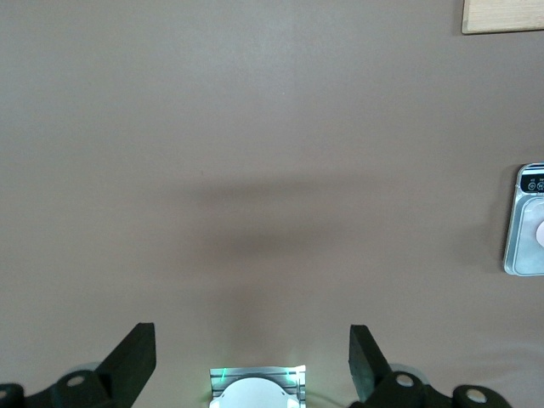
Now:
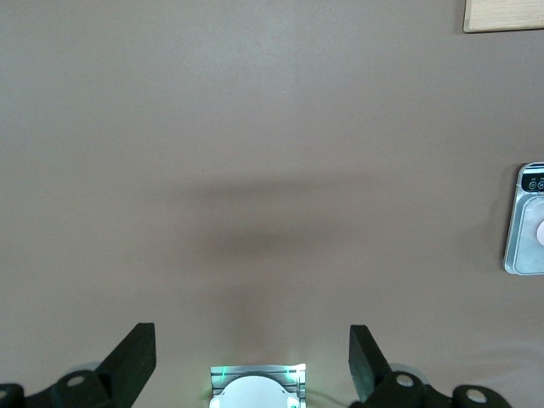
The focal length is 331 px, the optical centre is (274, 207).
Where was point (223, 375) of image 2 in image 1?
[223, 377]
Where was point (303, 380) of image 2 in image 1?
[302, 382]
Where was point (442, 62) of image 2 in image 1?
[440, 63]
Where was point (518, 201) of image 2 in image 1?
[517, 201]
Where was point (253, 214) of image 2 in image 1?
[252, 216]
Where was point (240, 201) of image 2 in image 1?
[239, 202]
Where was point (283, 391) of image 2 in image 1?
[283, 393]
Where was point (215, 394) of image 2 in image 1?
[215, 396]
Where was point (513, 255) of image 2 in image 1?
[513, 256]
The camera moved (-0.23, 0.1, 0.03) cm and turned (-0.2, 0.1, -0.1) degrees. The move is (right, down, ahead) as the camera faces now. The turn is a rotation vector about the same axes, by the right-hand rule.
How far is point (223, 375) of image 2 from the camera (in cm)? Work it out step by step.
Same point in image 1: (223, 377)
Lens distortion: small
With the camera's turn undone = (223, 377) rotated by (0.2, -0.1, 0.1) degrees = (222, 375)
Shift in x = 222 - 223 = -1 px, too small to triangulate
Depth ≈ 67.6 cm
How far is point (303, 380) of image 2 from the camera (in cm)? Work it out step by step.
Same point in image 1: (302, 382)
Lens distortion: small
With the camera's turn undone = (302, 382) rotated by (0.2, -0.1, 0.1) degrees = (301, 381)
Shift in x = 301 - 303 = -2 px, too small to triangulate
Depth ≈ 68.2 cm
